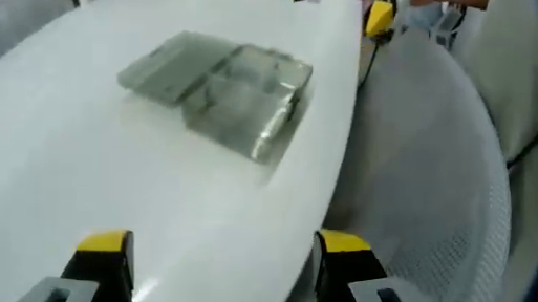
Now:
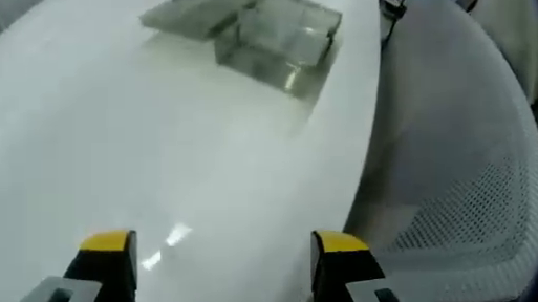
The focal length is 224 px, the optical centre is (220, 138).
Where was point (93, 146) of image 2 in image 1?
[75, 203]
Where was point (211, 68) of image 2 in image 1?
[180, 132]
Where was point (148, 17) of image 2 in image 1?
[124, 75]
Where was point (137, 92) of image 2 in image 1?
[113, 155]
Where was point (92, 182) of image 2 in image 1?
[75, 237]
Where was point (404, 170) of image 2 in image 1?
[363, 229]
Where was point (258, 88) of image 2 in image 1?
[222, 154]
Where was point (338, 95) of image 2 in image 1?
[302, 157]
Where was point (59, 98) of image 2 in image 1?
[44, 150]
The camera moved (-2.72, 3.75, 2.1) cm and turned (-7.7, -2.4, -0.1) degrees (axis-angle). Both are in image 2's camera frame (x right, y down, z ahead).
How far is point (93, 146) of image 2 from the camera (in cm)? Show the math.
In image 1: (75, 203)
Lens distortion: too large to triangulate
Estimated depth ~ 20.1 cm
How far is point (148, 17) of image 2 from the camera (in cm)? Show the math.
In image 1: (124, 75)
Lens distortion: too large to triangulate
Estimated depth ~ 26.3 cm
